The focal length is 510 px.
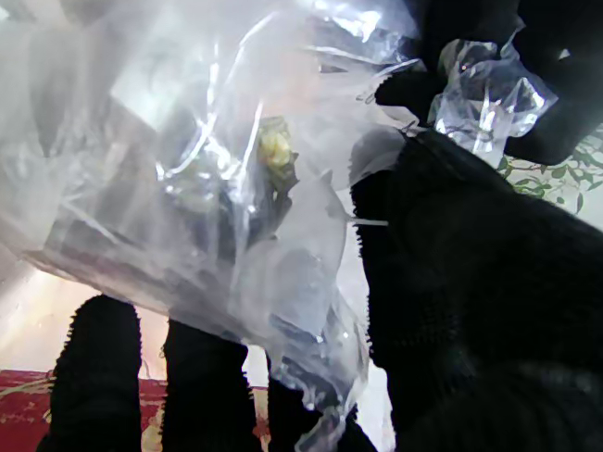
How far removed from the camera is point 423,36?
5.35 inches

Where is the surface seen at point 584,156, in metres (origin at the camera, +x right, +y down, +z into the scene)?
(0.398, -0.098, 0.705)

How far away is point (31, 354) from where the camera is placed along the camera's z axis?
0.290 meters

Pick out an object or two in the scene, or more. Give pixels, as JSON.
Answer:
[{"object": "bag", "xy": [111, 133]}]

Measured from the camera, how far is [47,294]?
30.4 centimetres

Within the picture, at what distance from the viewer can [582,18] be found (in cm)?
14.0

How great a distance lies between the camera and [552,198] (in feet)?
2.176

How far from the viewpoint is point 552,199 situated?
0.663 meters

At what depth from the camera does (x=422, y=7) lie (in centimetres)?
13.6

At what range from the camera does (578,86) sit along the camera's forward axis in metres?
0.143

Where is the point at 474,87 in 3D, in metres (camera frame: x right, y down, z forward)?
(0.046, -0.037, 0.132)

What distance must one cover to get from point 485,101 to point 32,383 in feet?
0.664
